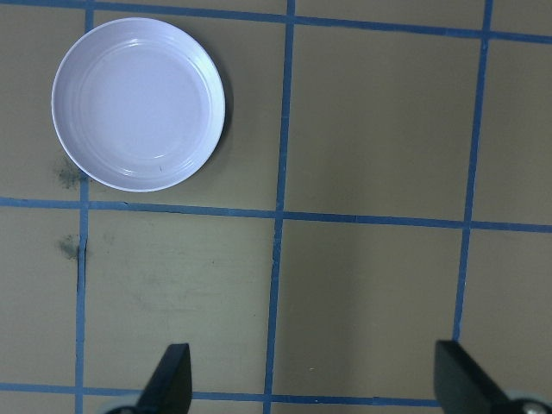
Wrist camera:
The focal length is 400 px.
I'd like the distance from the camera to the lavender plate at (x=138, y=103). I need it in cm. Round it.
48cm
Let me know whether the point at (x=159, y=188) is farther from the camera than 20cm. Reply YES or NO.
YES
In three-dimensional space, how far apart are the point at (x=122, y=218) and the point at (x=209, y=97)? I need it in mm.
183mm
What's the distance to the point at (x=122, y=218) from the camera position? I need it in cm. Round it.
49cm
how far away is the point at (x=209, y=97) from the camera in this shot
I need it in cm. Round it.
48cm
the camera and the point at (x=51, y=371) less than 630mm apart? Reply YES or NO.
YES
